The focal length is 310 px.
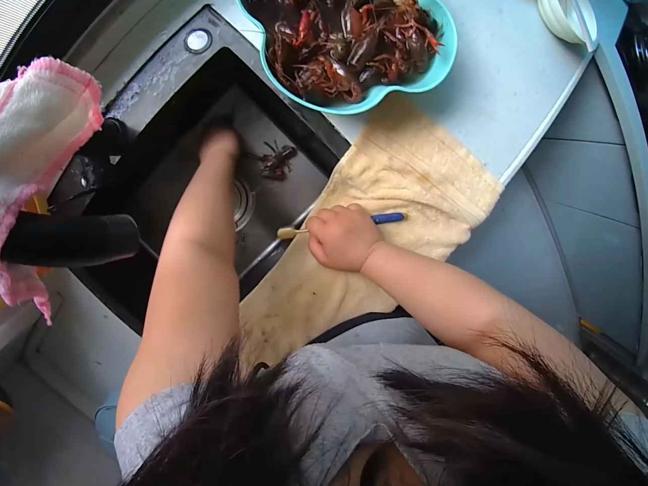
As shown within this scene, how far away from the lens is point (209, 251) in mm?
314

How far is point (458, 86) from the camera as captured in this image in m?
0.40

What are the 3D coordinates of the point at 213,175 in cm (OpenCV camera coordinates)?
(-14.7, -8.9, 39.3)

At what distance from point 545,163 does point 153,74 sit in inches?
63.10

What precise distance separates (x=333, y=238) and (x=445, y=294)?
0.16 meters

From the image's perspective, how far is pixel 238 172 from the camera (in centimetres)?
59.2

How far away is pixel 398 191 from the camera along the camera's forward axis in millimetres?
428

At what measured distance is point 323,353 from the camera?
264 millimetres

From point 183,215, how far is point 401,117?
0.31 metres

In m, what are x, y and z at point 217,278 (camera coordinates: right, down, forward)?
(-0.107, 0.037, 0.304)

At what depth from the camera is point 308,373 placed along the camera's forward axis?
0.803 ft

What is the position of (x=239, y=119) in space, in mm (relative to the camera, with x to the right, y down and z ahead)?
(-168, -243, 573)

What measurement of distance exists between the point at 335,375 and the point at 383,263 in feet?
0.58

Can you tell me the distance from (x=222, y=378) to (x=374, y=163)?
0.35 m

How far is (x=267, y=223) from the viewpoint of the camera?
737 millimetres

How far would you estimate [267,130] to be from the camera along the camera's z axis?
573mm

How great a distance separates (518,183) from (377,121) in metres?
1.37

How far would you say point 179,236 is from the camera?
0.31 metres
